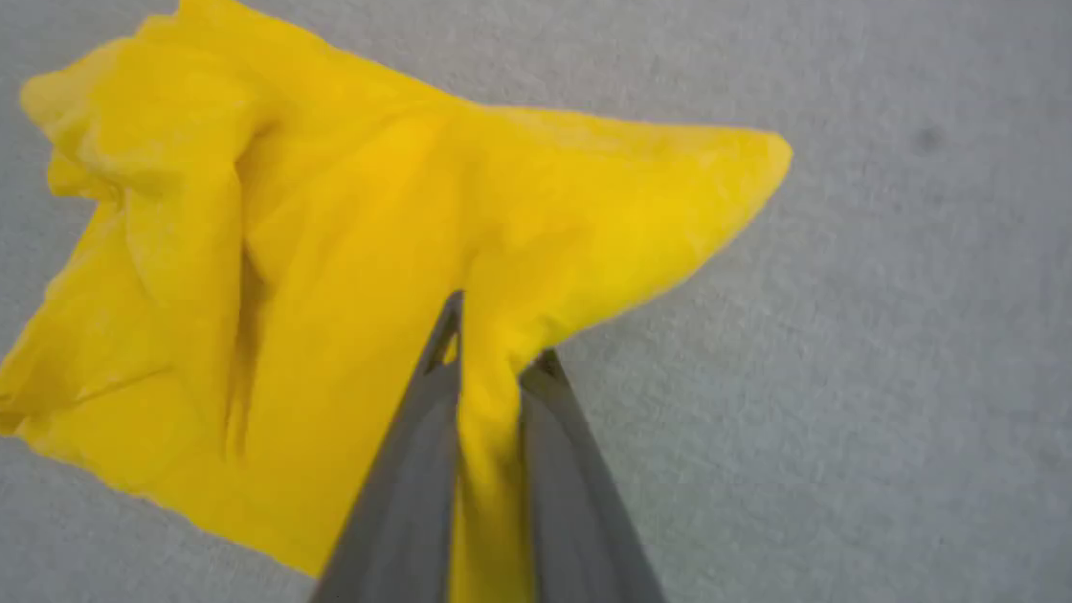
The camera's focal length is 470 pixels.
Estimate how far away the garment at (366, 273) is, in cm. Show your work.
Physical span ≈ 15.8 cm
Opposite edges: (290, 564), (418, 80)
Span in pixels = √((418 − 290)² + (564 − 80)²) = 501 px
Distance from the camera = focal length × physical span / span in pixels = 470 × 15.8 / 501 = 14.8 cm
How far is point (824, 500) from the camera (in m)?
0.119
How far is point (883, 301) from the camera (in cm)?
12.8
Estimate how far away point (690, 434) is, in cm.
12.8
